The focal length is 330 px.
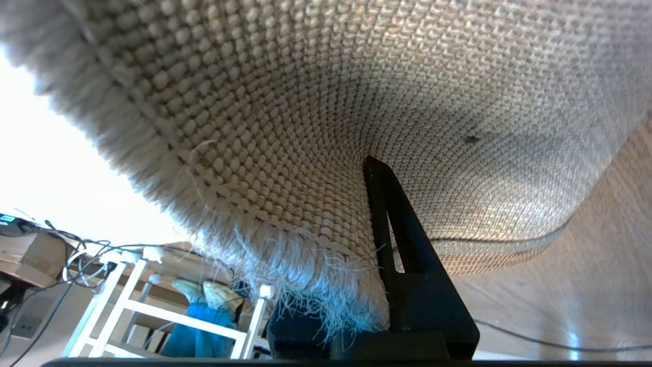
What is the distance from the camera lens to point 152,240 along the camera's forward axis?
2.858 ft

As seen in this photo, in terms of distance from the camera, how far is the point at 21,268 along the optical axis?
102.4 cm

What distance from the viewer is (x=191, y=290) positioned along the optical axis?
1.38 meters

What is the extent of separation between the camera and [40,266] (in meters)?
1.08
